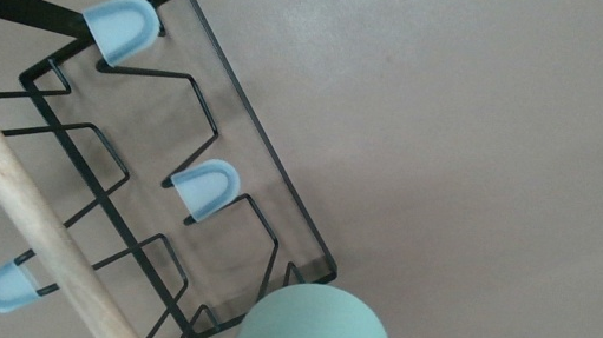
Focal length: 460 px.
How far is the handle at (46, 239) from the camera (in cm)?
14.9
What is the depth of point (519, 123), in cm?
32.0
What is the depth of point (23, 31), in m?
0.305
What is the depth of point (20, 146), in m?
0.328
